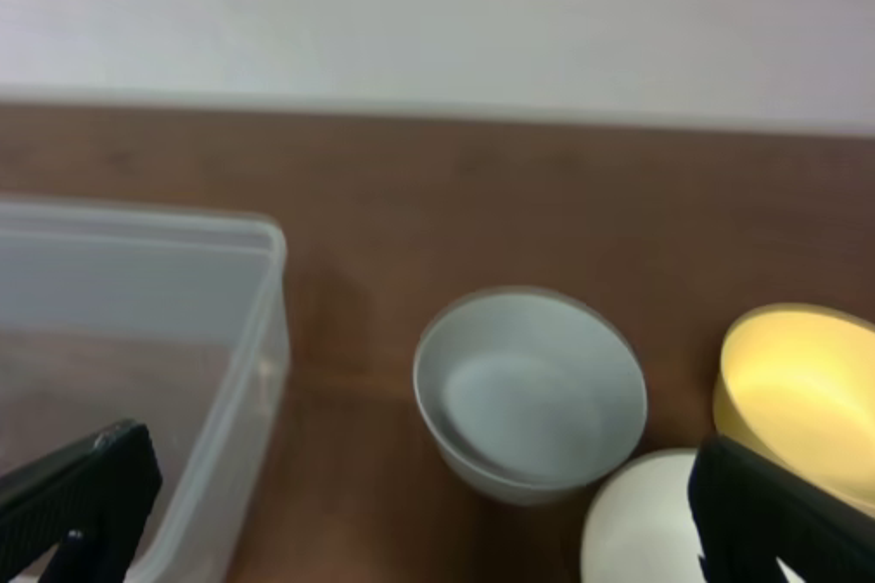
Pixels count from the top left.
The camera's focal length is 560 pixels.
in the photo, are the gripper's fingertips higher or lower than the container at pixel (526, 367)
lower
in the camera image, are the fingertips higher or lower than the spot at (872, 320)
lower
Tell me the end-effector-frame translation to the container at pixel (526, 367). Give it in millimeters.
right 68 mm, down 129 mm and forward 221 mm
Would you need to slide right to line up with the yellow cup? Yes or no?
yes
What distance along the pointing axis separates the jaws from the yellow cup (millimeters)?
196 mm
